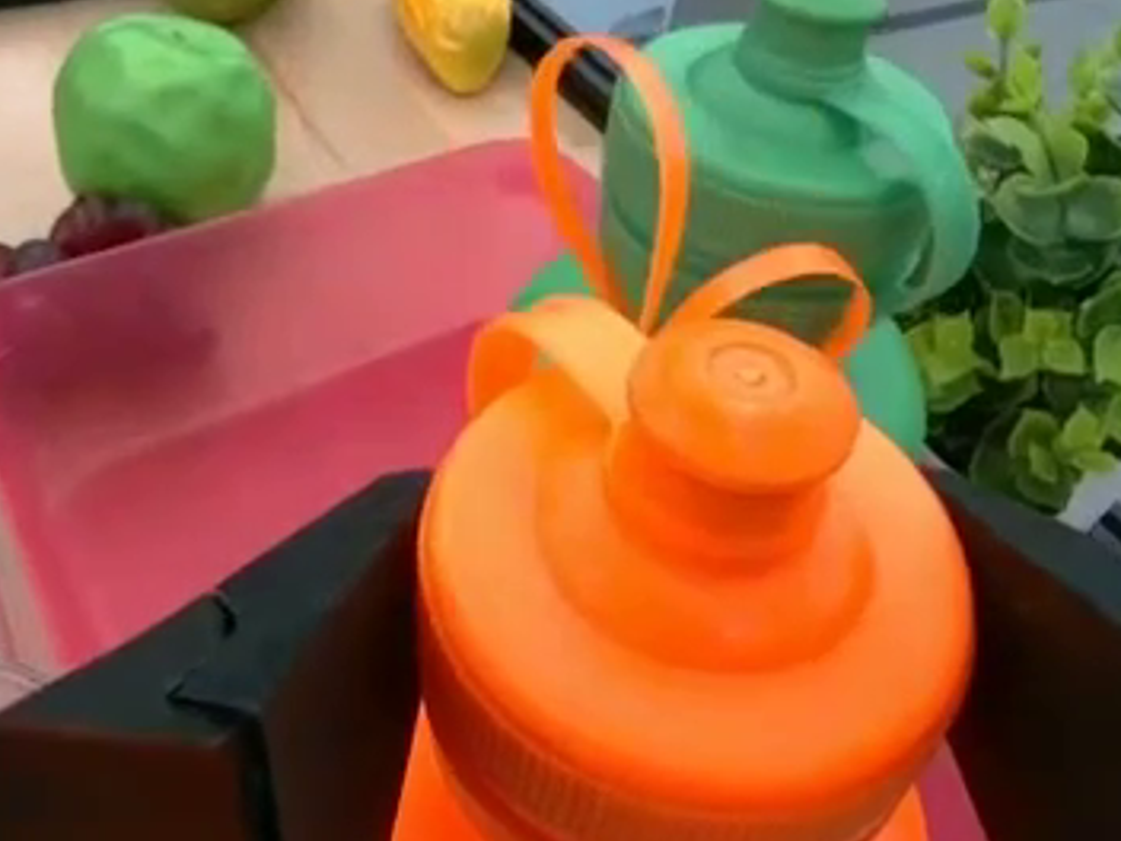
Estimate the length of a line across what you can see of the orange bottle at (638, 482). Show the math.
True span ≈ 4.4 cm
Edge pixels: (445, 463), (945, 513)
Apparent span = √((945 - 445)² + (513 - 463)²) = 502 px
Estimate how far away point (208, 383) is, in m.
0.325
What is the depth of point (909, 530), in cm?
8.7
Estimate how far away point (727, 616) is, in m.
0.074
